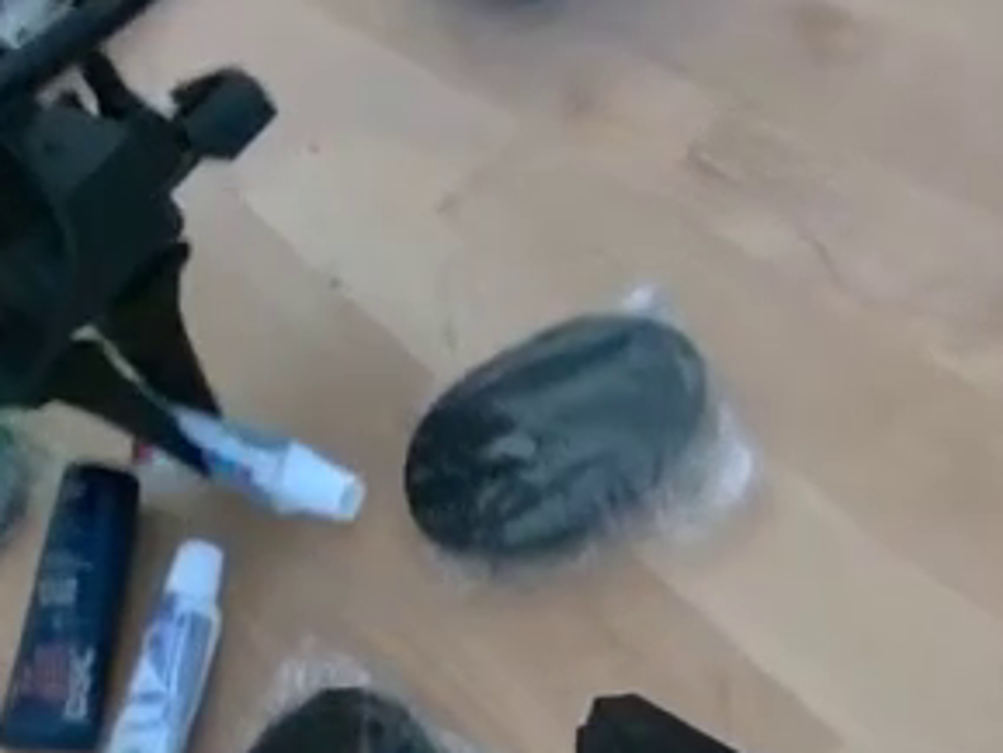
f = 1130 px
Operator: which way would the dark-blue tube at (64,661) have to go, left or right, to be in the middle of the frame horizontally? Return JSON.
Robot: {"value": "right"}
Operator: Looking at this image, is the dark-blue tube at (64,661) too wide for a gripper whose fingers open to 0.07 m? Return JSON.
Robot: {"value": false}
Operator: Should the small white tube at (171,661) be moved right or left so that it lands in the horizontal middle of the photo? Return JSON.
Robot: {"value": "right"}
